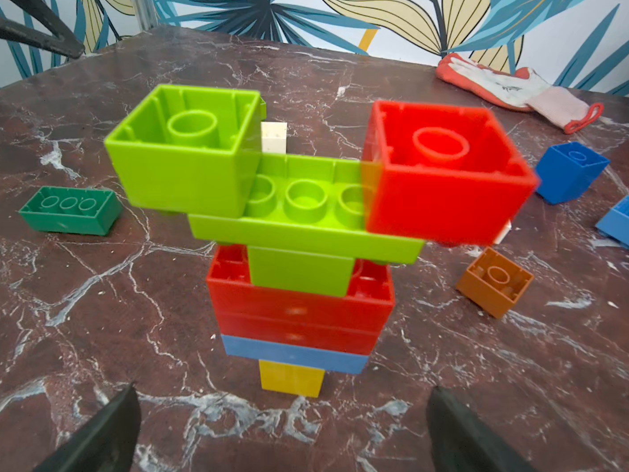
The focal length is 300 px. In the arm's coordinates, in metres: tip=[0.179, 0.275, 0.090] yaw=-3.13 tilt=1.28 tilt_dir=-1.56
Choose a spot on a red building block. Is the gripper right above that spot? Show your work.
Red building block: pixel (301, 308)
Where the gripper would land: (283, 463)
Offset right in the picture ≈ 0.005 m
Offset up in the picture ≈ 0.025 m
Picture right, in the arm's axes = (cos(yaw), sin(yaw)) = (cos(-3.13), sin(-3.13)) = (-1.000, -0.012)
Picture up, in the arm's axes = (-sin(yaw), cos(yaw)) = (0.012, -1.000)
Move = offset right × picture right + offset up × picture up = 0.005 × (-1.000, -0.012) + 0.025 × (0.012, -1.000) = (-0.005, -0.025) m
Goal = tip + move = (0.179, 0.275) + (-0.005, -0.025) = (0.174, 0.250) m
Distance to move = √((-0.005)² + (-0.025)²) = 0.025 m
Lined up (within 0.02 m)? 0.025 ≥ 0.02, so no
